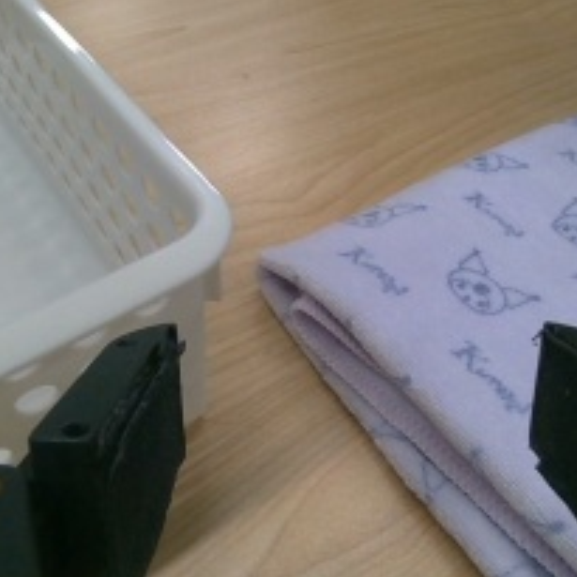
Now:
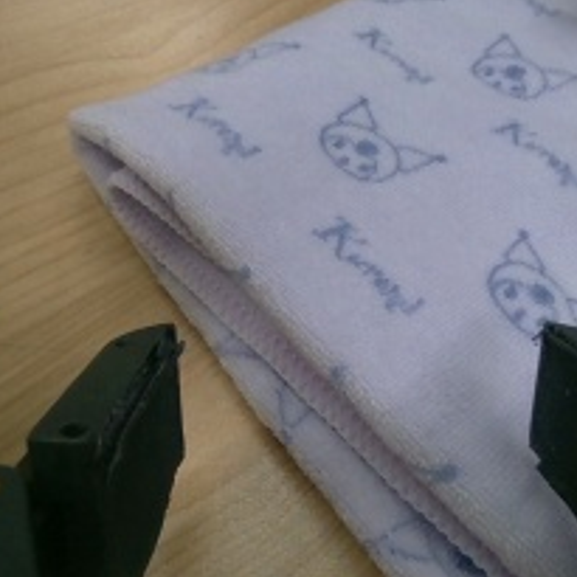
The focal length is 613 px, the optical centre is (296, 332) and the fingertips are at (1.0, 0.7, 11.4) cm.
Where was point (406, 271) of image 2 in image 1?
[518, 382]
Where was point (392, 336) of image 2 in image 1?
[512, 428]
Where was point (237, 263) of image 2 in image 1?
[401, 372]
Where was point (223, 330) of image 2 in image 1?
[379, 418]
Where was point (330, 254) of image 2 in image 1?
[464, 368]
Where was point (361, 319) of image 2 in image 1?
[490, 416]
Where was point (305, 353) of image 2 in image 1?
[451, 438]
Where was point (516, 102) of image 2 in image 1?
out of view
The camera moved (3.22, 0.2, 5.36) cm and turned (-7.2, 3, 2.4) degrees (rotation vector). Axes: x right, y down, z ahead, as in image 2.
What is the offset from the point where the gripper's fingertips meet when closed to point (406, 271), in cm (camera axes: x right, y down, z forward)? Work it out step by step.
Match in image 1: (518, 382)
Lens distortion: small
Without the rotation = (518, 382) rotated by (7.2, -3, -2.4) degrees = (482, 296)
Disparity in x = 482 - 406 = 76 px
Pixels from centre = 482 - 296 = 186 px
Depth = (focal length * move right - pixels from centre * move ahead) / disparity = (613 * 3.22 - 186 * 5.36) / 76 = (1973.86 - 996.96) / 76 = 976.9 / 76 = 12.9 cm
Right of the camera = (x - centre x) * depth / focal length = (406 - 296) * 12.9 / 613 = 2.3 cm
Down from the camera = (y - centre y) * depth / focal length = (271 - 332) * 12.9 / 613 = -1.3 cm
Offset = (right, down, depth) - fingertips = (2.3, -1.3, 12.9) - (1.0, 0.7, 11.4) = (1.3, -2.0, 1.5) cm
Between the fingers? no
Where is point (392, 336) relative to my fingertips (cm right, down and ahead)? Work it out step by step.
Match in image 1: (512, 428)
Lens distortion: small
Without the rotation = (512, 428) rotated by (7.2, -3, -2.4) degrees = (477, 341)
Disparity in x = 477 - 392 = 85 px
Pixels from centre = 477 - 296 = 181 px
Depth = (focal length * move right - pixels from centre * move ahead) / disparity = (613 * 3.22 - 181 * 5.36) / 85 = (1973.86 - 970.16) / 85 = 1003.7 / 85 = 11.8 cm
Right of the camera = (x - centre x) * depth / focal length = (392 - 296) * 11.8 / 613 = 1.8 cm
Down from the camera = (y - centre y) * depth / focal length = (336 - 332) * 11.8 / 613 = 0.1 cm
Offset = (right, down, depth) - fingertips = (1.8, 0.1, 11.8) - (1.0, 0.7, 11.4) = (0.8, -0.6, 0.4) cm
Between the fingers? maybe
